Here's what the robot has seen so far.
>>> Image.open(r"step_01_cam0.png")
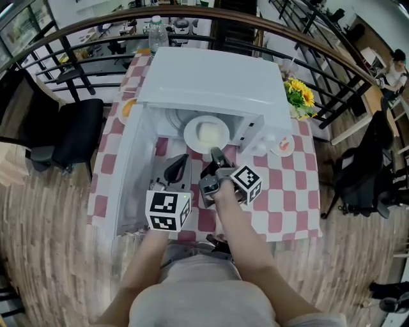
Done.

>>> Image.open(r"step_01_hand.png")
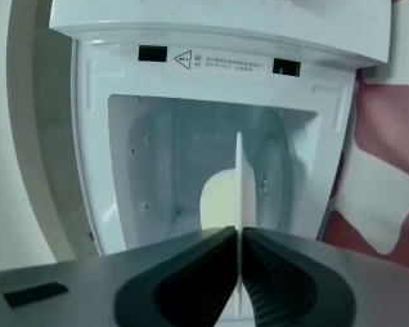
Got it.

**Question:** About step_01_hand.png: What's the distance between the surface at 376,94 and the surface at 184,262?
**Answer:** 0.185 metres

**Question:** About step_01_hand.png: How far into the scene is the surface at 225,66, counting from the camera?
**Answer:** 0.131 metres

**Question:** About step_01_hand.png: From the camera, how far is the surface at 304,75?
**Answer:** 0.127 metres

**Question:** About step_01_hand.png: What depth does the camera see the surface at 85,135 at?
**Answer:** 0.161 metres

